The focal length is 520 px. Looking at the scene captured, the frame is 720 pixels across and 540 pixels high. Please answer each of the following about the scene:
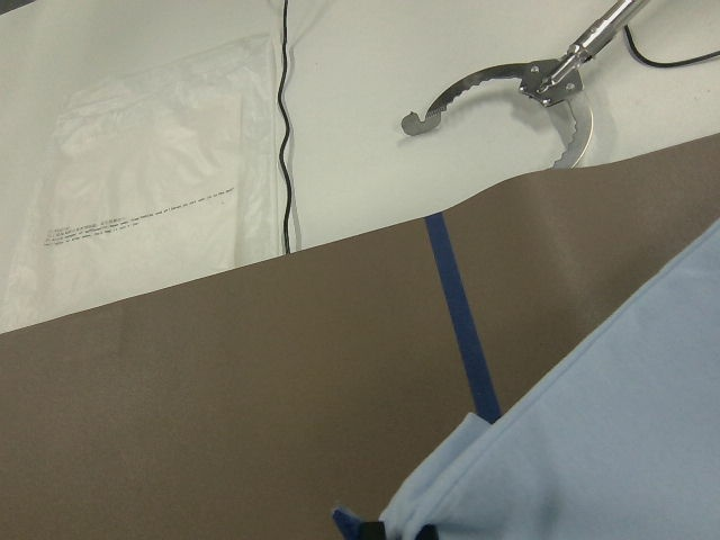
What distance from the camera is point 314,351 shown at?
27.0 centimetres

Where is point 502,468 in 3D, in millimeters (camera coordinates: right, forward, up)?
(51, 188, -70)

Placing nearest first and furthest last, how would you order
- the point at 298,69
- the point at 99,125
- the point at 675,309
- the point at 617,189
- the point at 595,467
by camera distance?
1. the point at 595,467
2. the point at 675,309
3. the point at 617,189
4. the point at 298,69
5. the point at 99,125

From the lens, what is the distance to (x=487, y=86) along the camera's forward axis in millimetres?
472

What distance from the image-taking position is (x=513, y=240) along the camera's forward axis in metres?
0.27

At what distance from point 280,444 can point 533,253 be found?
155mm

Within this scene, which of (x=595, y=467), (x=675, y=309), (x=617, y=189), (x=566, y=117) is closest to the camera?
(x=595, y=467)

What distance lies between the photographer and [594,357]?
0.21m

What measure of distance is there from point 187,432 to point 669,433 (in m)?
0.22

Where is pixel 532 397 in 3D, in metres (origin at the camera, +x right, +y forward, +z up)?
(0.067, 0.202, -0.048)

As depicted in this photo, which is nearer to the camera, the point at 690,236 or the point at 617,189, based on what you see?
the point at 690,236

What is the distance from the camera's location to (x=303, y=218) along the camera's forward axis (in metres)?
0.45

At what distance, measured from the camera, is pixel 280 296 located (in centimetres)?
29.1

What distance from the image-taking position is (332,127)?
0.50 metres

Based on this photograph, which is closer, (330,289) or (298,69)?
(330,289)

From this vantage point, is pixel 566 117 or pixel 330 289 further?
pixel 566 117

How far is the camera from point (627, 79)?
0.44m

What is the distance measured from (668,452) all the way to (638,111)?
1.036 feet

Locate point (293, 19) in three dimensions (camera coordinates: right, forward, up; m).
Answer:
(-0.078, 0.603, 0.292)

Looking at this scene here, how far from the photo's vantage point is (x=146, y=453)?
0.27 metres

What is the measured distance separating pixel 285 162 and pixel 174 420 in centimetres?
28.7

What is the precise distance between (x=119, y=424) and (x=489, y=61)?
16.98 inches

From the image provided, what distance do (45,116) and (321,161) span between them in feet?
1.30
